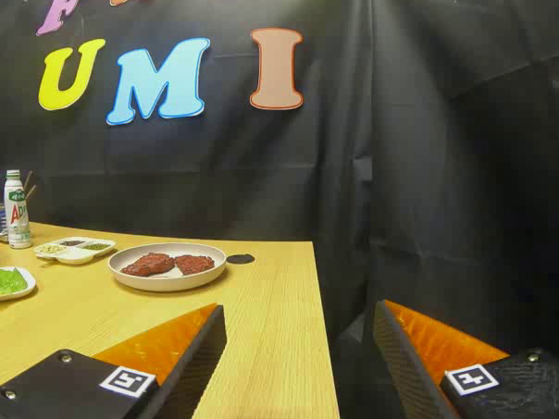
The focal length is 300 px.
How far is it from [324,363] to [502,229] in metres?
0.445

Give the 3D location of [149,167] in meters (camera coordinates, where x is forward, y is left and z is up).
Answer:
(0.672, 0.313, 0.109)

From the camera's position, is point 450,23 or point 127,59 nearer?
point 450,23

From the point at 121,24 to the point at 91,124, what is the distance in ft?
1.184

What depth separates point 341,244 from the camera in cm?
66.3

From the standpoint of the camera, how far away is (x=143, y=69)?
643 mm

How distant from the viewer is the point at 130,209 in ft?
2.251

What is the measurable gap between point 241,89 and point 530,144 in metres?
0.631

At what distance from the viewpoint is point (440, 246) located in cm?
53.3

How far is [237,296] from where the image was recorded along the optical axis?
368 mm

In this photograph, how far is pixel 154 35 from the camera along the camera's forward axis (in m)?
0.637

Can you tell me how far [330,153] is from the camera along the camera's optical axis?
641mm

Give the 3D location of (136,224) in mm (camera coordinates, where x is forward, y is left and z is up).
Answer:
(689, 353, -47)

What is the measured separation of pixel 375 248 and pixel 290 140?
0.334 metres

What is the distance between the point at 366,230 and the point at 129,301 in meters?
0.514

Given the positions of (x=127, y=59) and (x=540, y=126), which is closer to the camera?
(x=540, y=126)

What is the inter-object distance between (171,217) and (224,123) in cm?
27.7

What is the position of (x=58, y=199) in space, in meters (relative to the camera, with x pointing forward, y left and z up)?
(0.702, 0.638, 0.018)

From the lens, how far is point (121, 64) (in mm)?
648

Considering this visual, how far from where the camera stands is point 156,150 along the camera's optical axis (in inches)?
26.25

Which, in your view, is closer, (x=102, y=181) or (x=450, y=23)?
(x=450, y=23)
